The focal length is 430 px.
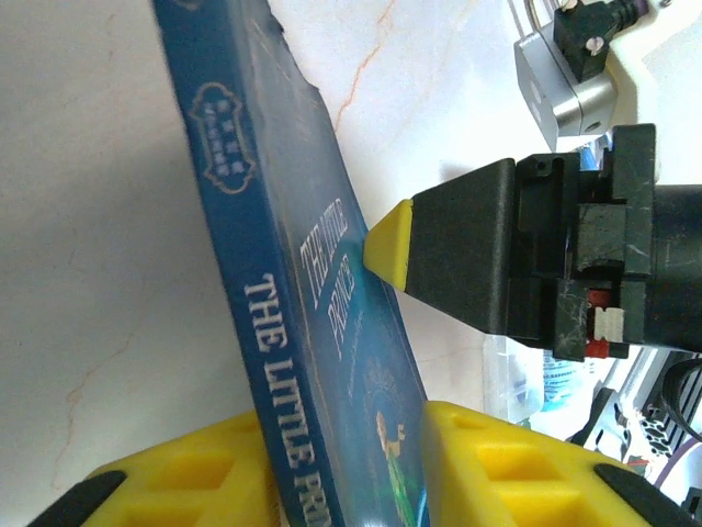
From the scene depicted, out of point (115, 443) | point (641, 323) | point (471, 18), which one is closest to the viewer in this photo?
point (641, 323)

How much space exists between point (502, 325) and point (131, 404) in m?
0.13

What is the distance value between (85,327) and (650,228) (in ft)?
0.57

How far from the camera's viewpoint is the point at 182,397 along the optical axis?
6.43 inches

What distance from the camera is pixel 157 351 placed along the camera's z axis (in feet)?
0.52

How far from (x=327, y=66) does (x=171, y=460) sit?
179 mm

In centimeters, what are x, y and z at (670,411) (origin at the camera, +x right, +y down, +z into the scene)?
(32.1, 14.9, 42.9)

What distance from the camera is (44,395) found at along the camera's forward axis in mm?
138

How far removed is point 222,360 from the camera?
172 mm

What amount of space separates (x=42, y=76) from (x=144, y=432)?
124 mm

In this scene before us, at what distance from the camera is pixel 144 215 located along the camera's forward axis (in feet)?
0.51

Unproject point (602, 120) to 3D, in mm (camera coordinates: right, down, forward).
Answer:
(96, -54, 163)

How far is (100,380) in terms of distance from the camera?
0.482 ft

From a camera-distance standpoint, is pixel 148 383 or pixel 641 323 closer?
pixel 641 323

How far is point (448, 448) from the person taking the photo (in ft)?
0.23

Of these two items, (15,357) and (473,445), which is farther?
(15,357)

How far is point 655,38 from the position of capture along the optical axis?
14.5cm
